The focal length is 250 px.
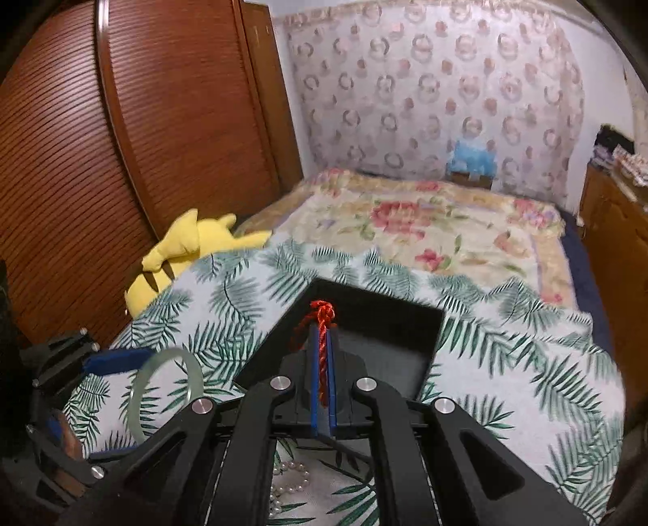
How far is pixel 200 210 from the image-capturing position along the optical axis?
0.93 meters

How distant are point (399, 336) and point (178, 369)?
10.03 inches

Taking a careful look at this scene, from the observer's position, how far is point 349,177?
4.236ft

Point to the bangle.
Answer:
(166, 393)

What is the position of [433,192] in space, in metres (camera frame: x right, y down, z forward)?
(0.535, -0.389, 1.079)

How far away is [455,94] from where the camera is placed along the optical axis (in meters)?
1.23

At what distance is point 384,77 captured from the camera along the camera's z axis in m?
1.37

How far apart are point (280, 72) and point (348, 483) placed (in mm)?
2462

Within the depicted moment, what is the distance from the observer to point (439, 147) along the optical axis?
1.55m

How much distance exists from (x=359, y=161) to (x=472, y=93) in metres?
1.13

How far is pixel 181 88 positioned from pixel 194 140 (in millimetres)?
244

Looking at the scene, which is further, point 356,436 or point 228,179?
point 228,179

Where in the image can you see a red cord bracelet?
(322, 324)

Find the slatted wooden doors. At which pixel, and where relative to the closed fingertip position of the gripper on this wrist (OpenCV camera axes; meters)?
(122, 162), offset (-0.708, -0.427, 0.469)

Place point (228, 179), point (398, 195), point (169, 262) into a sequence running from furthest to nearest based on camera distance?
point (398, 195) → point (228, 179) → point (169, 262)

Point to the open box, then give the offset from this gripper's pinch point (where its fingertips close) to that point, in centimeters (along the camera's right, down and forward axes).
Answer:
(405, 324), offset (7.2, 0.9, 8.1)

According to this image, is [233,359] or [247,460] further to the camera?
[233,359]

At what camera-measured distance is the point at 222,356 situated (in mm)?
258

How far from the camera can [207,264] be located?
0.41m

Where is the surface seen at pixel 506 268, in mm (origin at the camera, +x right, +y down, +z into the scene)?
(588, -15, 641)

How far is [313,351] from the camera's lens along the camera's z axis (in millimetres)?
100
